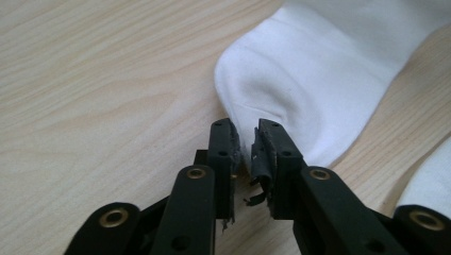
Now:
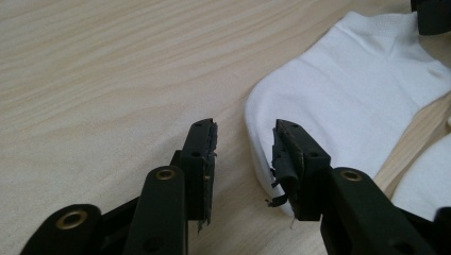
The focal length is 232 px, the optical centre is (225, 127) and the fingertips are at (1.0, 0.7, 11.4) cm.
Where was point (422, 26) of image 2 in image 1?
out of view
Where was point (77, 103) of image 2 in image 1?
[76, 97]
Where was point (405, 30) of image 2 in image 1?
out of view
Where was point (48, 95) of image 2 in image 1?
[51, 91]
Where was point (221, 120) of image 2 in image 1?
[213, 107]
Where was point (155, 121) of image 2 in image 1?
[147, 111]
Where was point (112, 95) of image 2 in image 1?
[107, 87]
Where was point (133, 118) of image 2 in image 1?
[126, 109]
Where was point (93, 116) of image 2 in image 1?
[89, 108]
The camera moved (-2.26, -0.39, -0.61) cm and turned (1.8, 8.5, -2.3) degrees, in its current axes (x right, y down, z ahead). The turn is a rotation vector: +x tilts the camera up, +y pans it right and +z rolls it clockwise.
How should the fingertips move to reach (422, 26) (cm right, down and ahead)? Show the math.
Same point in image 1: out of view, so can't triangulate
Depth ≈ 17.0 cm
Right of the camera ≈ 14.6 cm
Down from the camera ≈ -7.5 cm
Offset = (right, down, depth) - fingertips = (14.6, -7.5, 17.0) - (1.0, 0.7, 11.4) = (13.6, -8.2, 5.6) cm
Between the fingers? no
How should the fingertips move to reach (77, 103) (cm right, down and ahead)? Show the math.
Same point in image 1: (76, 97)
Lens distortion: small
Without the rotation = (76, 97) rotated by (-1.8, -8.5, 2.3) degrees = (24, 94)
Disparity in x = 24 - 77 = -53 px
Pixels from centre = 24 - 225 = -201 px
Depth = (focal length × move right - pixels from centre × move ahead) / disparity = (232 × (-2.26) - (-201) × (-0.61)) / (-53) = (-524.32 - 122.61) / (-53) = -646.93 / (-53) = 12.2 cm
Right of the camera = (x - centre x) × depth / focal length = (77 - 225) × 12.2 / 232 = -7.8 cm
Down from the camera = (y - centre y) × depth / focal length = (103 - 127) × 12.2 / 232 = -1.3 cm
Offset = (right, down, depth) - fingertips = (-7.8, -1.3, 12.2) - (1.0, 0.7, 11.4) = (-8.8, -2.0, 0.8) cm
Between the fingers? no
